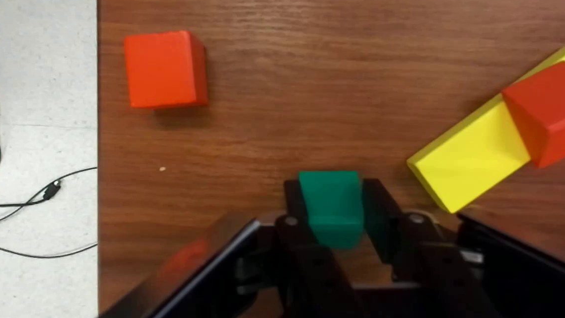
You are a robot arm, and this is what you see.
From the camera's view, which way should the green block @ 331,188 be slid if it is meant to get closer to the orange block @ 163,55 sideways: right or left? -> Left.
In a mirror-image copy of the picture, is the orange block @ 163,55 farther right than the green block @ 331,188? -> Yes.
